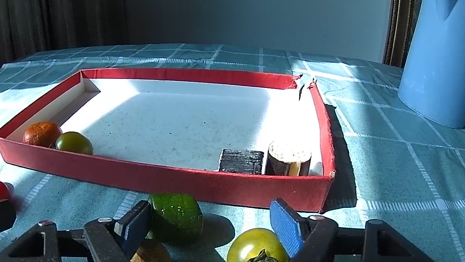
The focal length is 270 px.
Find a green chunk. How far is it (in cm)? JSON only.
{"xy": [176, 214], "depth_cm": 13.9}
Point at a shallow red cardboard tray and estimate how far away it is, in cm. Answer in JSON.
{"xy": [305, 193], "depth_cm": 17.8}
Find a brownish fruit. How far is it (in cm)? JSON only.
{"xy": [41, 133], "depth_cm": 21.9}
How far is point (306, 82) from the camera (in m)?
0.33
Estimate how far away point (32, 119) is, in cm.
27.5
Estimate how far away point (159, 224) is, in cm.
13.7
